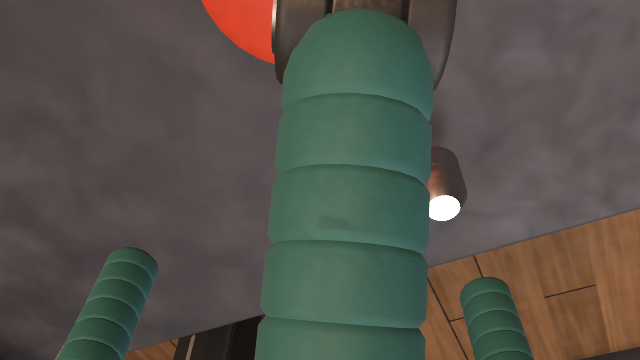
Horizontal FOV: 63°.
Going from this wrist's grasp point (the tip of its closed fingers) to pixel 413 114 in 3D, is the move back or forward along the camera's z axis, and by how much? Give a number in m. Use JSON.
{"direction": "back", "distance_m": 0.088}

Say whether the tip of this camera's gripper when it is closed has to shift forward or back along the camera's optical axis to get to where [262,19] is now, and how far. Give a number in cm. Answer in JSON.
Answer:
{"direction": "forward", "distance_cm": 10.0}

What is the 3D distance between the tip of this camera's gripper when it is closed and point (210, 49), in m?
0.160

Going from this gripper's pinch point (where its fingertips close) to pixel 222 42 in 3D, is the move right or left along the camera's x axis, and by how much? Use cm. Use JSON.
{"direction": "left", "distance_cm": 4.8}

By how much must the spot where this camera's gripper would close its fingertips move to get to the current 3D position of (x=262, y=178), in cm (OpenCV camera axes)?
(-3.4, -0.6, 18.2)

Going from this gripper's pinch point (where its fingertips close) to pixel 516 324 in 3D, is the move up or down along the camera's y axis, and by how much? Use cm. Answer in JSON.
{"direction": "down", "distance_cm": 3.2}

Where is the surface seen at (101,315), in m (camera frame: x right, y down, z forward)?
(-0.052, 0.032, 0.124)

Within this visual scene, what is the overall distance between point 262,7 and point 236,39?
0.81 inches

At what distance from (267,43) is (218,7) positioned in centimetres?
2.6

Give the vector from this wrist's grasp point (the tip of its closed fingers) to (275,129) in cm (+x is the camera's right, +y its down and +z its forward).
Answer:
(-2.5, -3.3, 16.1)

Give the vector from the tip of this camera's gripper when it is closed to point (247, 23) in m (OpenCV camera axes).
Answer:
(-0.032, -0.074, 0.102)

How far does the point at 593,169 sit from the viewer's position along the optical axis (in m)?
0.302

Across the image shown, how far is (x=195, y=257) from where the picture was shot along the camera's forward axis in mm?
355

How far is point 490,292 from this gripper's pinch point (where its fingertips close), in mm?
53

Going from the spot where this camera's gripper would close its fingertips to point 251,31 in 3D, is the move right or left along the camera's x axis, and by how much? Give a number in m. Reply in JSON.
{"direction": "left", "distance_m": 0.030}

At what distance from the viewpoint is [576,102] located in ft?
0.906

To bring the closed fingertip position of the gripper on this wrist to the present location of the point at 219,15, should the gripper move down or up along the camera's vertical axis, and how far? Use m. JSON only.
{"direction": "up", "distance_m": 0.077}

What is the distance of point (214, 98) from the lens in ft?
0.922

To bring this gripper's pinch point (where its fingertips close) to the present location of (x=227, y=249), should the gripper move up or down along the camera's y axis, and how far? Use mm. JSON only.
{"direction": "down", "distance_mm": 41}

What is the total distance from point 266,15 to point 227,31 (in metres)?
0.020
